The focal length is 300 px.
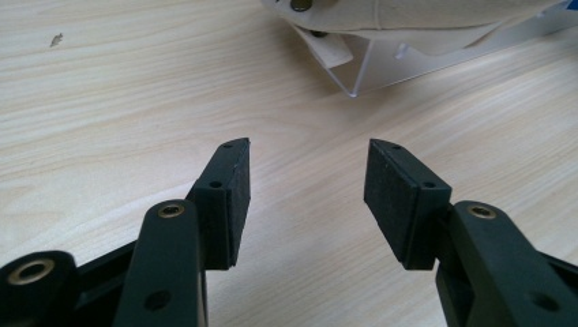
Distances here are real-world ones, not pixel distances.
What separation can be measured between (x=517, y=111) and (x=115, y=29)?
310 mm

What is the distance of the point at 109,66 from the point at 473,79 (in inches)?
10.72

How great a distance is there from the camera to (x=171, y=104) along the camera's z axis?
18.8 centimetres

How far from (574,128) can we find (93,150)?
0.320m

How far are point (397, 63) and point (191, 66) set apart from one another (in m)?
0.143

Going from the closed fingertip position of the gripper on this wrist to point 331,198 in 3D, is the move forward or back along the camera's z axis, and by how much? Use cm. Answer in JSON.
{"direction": "forward", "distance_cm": 5.0}

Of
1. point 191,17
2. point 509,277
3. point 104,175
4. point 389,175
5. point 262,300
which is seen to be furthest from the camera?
point 191,17

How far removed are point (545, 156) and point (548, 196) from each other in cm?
3.5

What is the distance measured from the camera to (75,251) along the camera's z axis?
0.433 feet

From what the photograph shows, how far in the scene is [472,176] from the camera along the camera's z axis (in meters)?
0.179

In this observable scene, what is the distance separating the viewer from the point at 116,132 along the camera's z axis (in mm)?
171

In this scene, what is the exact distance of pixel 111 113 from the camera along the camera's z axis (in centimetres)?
17.9

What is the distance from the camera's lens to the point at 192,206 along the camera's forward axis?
0.245ft

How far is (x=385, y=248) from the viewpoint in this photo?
14.8 centimetres

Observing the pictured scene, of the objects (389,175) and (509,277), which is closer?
(509,277)

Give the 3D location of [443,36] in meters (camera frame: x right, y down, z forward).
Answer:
(0.062, -0.052, 0.119)

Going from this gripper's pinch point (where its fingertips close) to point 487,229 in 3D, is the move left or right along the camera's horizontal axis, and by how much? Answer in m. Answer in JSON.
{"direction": "right", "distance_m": 0.034}

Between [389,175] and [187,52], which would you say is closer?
[389,175]

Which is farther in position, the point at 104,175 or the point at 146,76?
the point at 146,76

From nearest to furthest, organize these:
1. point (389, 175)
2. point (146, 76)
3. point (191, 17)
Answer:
point (389, 175) → point (146, 76) → point (191, 17)

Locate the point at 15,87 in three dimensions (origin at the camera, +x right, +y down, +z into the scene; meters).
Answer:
(-0.170, -0.047, 0.183)

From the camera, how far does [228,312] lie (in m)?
0.125

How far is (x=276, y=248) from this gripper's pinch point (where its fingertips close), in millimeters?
52

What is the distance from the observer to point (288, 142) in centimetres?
18.0

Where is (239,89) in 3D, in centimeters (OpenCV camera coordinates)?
(-3.4, -5.1, 20.1)

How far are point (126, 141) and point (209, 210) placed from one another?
0.118 meters

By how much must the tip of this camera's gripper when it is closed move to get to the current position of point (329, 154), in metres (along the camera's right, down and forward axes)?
(0.014, -0.007, 0.066)
